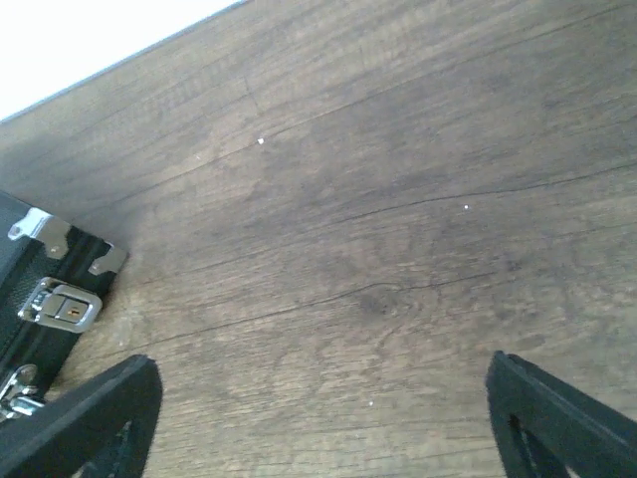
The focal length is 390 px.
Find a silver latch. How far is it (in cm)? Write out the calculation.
Pixel: (61, 306)
Opposite edges: (30, 295), (94, 320)
Apparent size = √((94 - 30)² + (320 - 295)²) = 69 px
Actual size ≈ 4.2 cm
Distance = focal length × actual size / apparent size = 390 × 4.2 / 69 = 23.7 cm
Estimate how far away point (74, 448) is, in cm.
6.8
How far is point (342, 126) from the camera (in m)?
0.249
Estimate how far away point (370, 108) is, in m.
0.247
